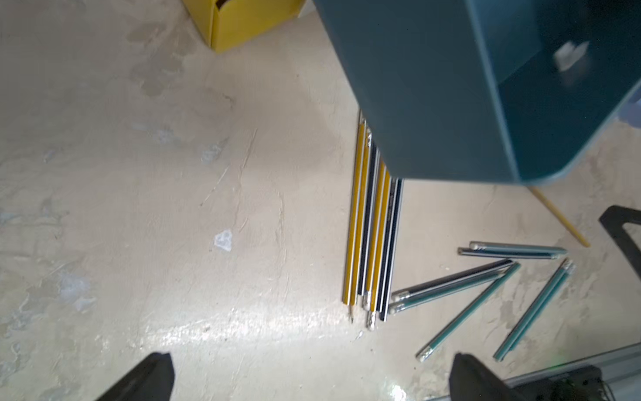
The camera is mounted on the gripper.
<question>Depth reading at the surface at 307,73?
A) 109.0 cm
B) 26.5 cm
C) 53.8 cm</question>
<answer>B) 26.5 cm</answer>
<question>Camera-to-surface at 632,114 range?
A) 45.0 cm
B) 31.0 cm
C) 21.3 cm</question>
<answer>A) 45.0 cm</answer>
<question>In the actual world, the surface at 130,381 is how far from the surface at 381,300?
A) 56.6 cm
B) 25.9 cm</question>
<answer>B) 25.9 cm</answer>
<question>The surface at 130,381 or the surface at 247,121, farther from camera?
A) the surface at 130,381
B) the surface at 247,121</question>
<answer>B) the surface at 247,121</answer>
<question>In this picture, how far from the camera is the surface at 86,114?
A) 144.1 cm
B) 20.4 cm
C) 75.1 cm
D) 39.1 cm</question>
<answer>B) 20.4 cm</answer>
<question>Estimate the real-world distance between the surface at 393,208 and the surface at 247,121.
A) 16.5 cm
B) 73.5 cm
C) 7.8 cm
D) 34.8 cm</question>
<answer>A) 16.5 cm</answer>
